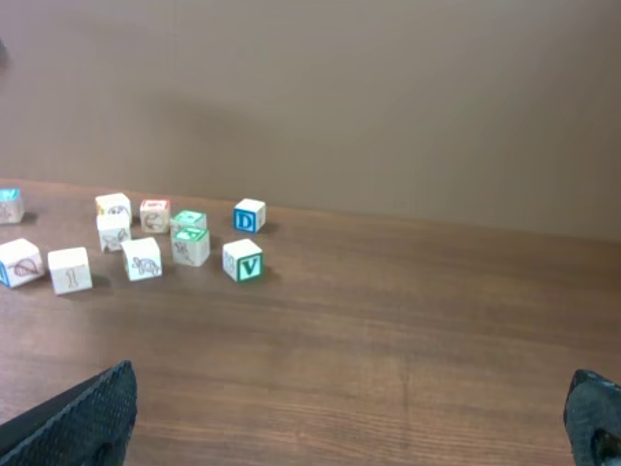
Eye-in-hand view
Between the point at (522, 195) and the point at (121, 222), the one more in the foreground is the point at (121, 222).
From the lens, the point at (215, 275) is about 465 mm away.
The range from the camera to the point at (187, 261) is 480 mm.
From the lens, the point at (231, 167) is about 620 mm away.
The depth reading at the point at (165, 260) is 483 mm.
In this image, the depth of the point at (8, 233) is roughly 514 mm.
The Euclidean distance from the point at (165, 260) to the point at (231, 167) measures 187 mm.
